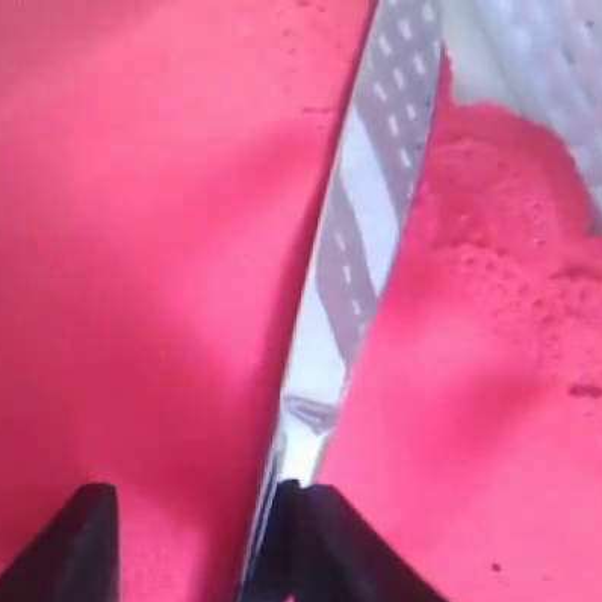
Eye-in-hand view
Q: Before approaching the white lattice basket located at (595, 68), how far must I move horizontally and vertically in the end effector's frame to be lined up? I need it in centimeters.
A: Right 7.0cm; up 6.9cm.
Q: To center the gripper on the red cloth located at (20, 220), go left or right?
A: Left.
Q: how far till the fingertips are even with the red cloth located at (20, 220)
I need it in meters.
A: Roughly 0.029m.
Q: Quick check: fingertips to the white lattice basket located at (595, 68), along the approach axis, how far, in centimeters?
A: Roughly 3.9cm.
